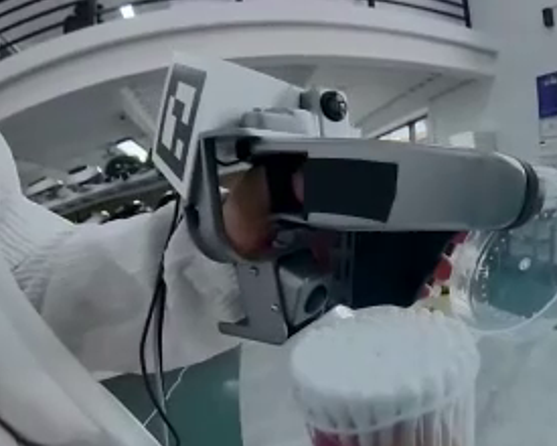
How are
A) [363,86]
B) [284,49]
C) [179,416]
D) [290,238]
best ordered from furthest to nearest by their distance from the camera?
[363,86]
[284,49]
[179,416]
[290,238]

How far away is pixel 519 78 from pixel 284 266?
144.88 inches

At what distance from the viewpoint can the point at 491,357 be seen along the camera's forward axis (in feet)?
1.42

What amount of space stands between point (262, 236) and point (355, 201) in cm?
5.8

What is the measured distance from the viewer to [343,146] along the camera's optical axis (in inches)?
5.10

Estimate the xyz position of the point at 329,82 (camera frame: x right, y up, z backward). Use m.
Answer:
(0.543, 1.803, -3.950)

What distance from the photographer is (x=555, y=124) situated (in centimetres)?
214.5

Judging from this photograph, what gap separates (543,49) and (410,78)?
1.87 meters

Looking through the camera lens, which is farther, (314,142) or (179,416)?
(179,416)

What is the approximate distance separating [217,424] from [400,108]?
16.415ft

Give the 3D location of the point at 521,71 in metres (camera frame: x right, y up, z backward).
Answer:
(2.253, 1.744, -2.477)

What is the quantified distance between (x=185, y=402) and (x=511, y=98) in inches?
159.71

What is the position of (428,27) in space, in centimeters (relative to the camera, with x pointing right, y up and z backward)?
(130.3, 207.1, -277.2)

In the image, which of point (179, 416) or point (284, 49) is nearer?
point (179, 416)

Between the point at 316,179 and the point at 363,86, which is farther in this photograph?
the point at 363,86

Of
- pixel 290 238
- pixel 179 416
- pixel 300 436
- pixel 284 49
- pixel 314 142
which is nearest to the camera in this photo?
pixel 314 142

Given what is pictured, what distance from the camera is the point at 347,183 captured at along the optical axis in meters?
0.13

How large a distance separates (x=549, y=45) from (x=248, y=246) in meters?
3.56

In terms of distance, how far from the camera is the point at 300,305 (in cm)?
15.8

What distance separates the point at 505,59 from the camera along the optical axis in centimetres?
266.9

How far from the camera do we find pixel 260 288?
17.2 centimetres

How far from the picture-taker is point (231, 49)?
8.225ft

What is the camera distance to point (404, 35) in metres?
2.81
